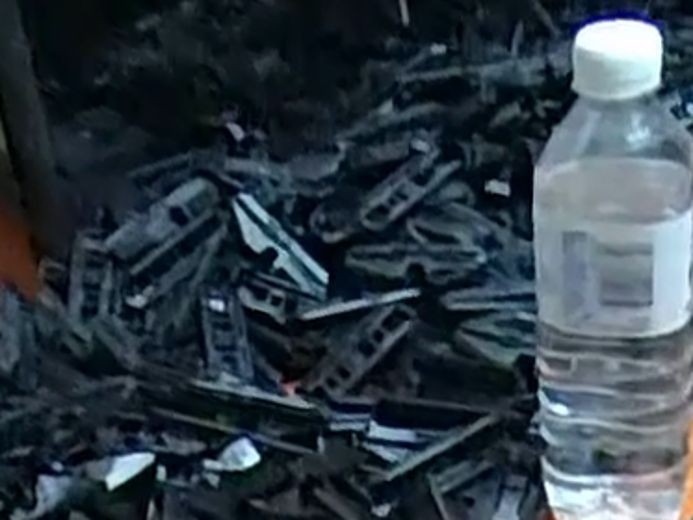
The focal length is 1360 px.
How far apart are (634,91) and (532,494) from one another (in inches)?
7.05

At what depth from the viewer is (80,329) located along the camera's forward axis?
724mm

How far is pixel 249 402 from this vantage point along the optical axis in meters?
0.639

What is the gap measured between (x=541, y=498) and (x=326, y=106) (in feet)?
1.541

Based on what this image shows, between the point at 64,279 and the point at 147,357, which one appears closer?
the point at 147,357

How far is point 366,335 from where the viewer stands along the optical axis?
27.48 inches

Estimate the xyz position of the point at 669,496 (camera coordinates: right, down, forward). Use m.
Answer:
(0.139, 0.102, 0.574)

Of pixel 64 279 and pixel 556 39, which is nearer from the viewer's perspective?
pixel 64 279

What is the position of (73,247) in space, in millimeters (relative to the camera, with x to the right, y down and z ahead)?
(-155, -6, 786)

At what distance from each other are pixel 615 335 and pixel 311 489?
14.2 cm

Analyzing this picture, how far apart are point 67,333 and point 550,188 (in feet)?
1.049

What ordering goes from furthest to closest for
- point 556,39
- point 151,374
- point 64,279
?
point 556,39
point 64,279
point 151,374

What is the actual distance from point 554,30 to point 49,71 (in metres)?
0.359

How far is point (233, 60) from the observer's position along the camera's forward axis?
1.077 metres

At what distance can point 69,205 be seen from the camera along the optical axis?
80.1 centimetres

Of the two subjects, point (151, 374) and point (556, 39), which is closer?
point (151, 374)

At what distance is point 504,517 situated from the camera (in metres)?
0.564

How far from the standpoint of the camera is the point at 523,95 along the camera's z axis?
2.747 ft

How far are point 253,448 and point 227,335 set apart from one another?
0.426ft

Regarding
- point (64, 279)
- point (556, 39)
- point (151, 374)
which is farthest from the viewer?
point (556, 39)

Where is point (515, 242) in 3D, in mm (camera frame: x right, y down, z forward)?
(91, -9, 731)

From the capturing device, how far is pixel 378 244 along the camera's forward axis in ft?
2.414

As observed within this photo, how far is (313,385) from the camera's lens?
2.287ft
